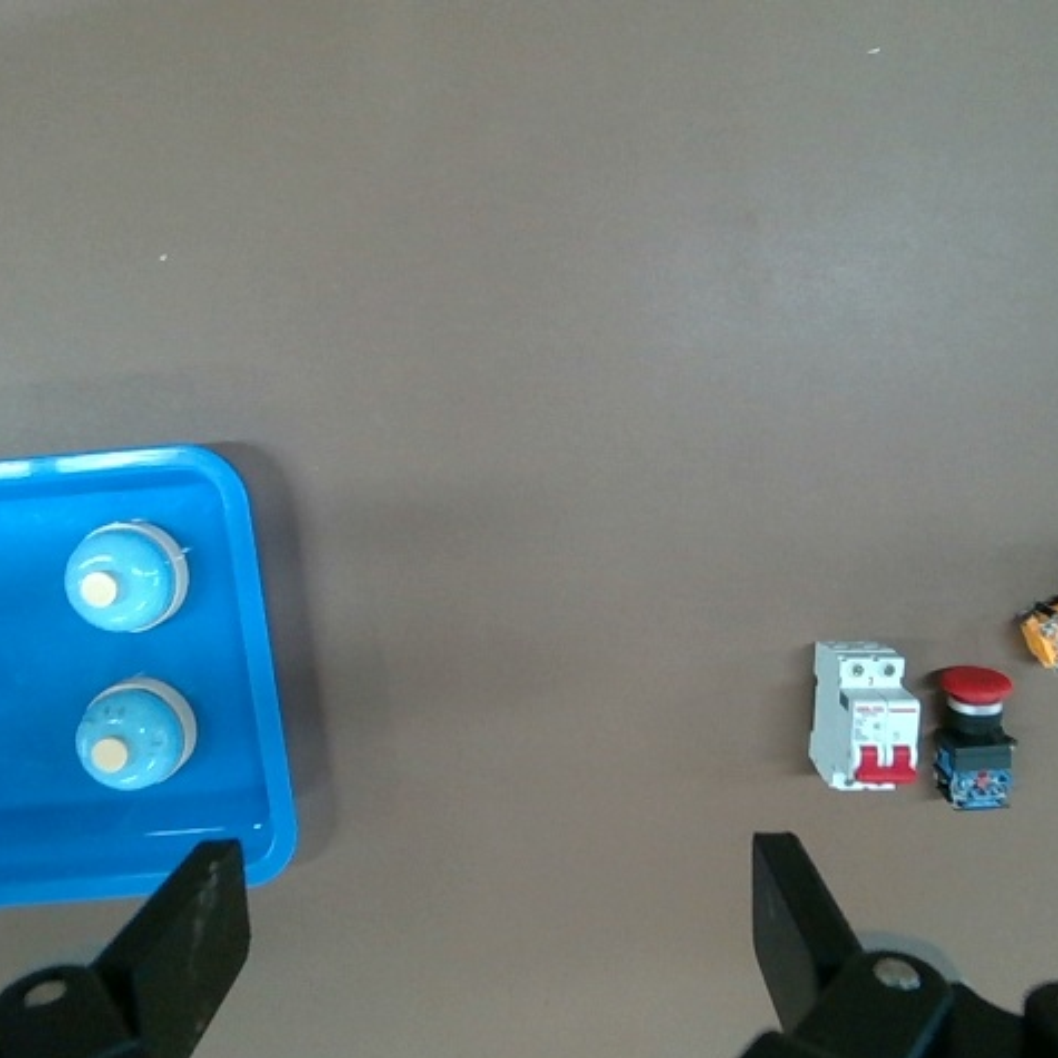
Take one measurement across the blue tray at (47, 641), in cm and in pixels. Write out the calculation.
Actual span ≈ 26.1 cm
Edges: (33, 460), (69, 898)
Apparent span = √((69 − 33)² + (898 − 460)²) = 439 px
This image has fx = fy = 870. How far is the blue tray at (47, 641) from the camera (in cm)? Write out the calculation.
Distance = focal length × actual span ÷ apparent span = 870 × 26.1 ÷ 439 = 51.7 cm
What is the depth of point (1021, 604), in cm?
50.4
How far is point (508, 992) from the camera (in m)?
0.550
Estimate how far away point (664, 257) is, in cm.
47.7
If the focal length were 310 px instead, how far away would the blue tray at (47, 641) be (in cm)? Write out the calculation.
Distance = focal length × actual span ÷ apparent span = 310 × 26.1 ÷ 439 = 18.4 cm
